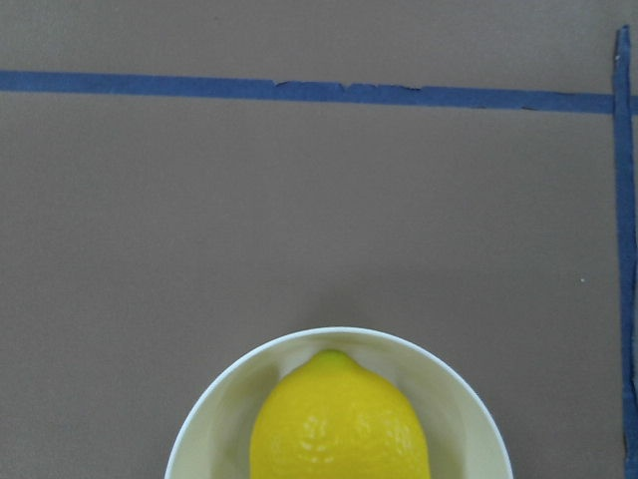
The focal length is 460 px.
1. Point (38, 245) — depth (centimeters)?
Roughly 21.1 centimeters
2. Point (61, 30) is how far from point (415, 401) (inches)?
Roughly 9.2 inches
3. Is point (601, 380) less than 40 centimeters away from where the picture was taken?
Yes
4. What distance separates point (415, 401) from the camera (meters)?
Roughly 0.192 meters
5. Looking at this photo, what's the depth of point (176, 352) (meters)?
Roughly 0.208 meters
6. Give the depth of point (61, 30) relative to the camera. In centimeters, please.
Roughly 21.9 centimeters
